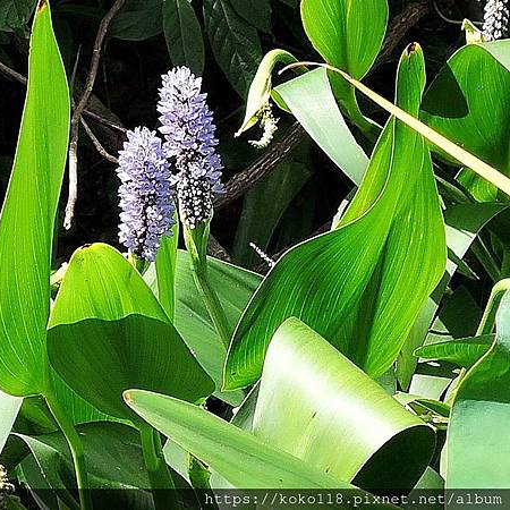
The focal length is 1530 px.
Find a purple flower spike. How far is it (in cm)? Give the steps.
Pixel: (190, 144)
Edges: (177, 67), (202, 221)
Size in pixels = sqrt((202 - 177)**2 + (221 - 67)**2) = 156 px
Physical size ~ 8.6 cm
Distance from the camera = focal length * physical size / size in pixels = 1530 * 8.6 / 156 = 84.3 cm
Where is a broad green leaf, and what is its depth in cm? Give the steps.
Pixel: (360, 260)
Edges: (241, 385), (422, 56)
Size in pixels = sqrt((422 - 241)**2 + (385 - 56)**2) = 376 px
Physical size ~ 20.2 cm
Distance from the camera = focal length * physical size / size in pixels = 1530 * 20.2 / 376 = 82.2 cm
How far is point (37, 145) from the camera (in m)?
0.743
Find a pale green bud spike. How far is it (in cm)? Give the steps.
Pixel: (262, 87)
Edges: (239, 135), (280, 50)
Size in pixels = sqrt((280 - 239)**2 + (135 - 50)**2) = 94 px
Physical size ~ 5.7 cm
Distance from the camera = focal length * physical size / size in pixels = 1530 * 5.7 / 94 = 92.8 cm
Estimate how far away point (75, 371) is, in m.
0.789
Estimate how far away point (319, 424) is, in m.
0.710
